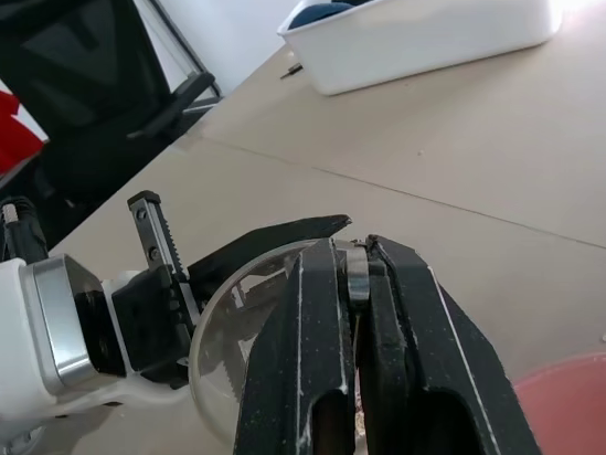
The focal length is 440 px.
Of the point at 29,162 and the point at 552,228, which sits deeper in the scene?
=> The point at 29,162.
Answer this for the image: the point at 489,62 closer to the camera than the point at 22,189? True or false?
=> True.
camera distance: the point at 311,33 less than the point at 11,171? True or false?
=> True.
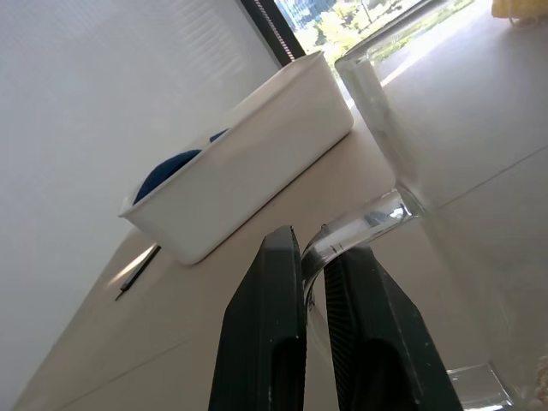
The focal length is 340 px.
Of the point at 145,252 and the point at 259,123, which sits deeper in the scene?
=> The point at 145,252.
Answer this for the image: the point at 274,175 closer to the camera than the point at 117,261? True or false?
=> True.
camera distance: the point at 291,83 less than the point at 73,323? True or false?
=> True.
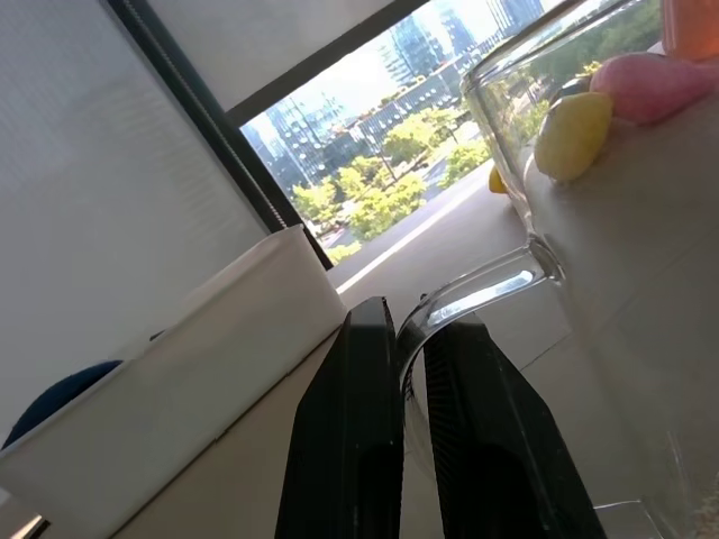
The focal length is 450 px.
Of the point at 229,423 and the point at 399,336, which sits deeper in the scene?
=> The point at 229,423.
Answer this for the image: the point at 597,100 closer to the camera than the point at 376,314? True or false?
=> False.
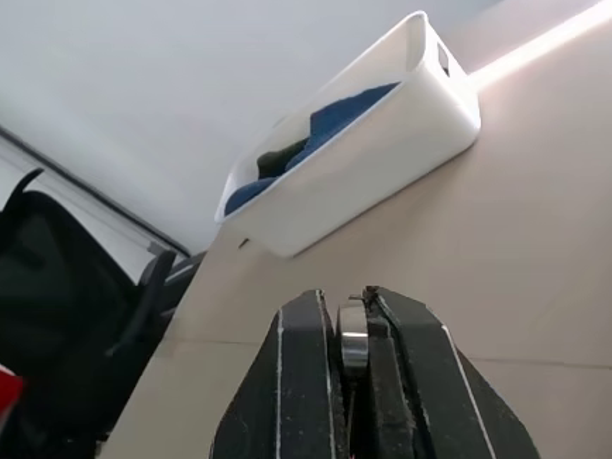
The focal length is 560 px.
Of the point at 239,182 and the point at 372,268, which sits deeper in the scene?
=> The point at 239,182.
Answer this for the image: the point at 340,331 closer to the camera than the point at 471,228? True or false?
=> True.
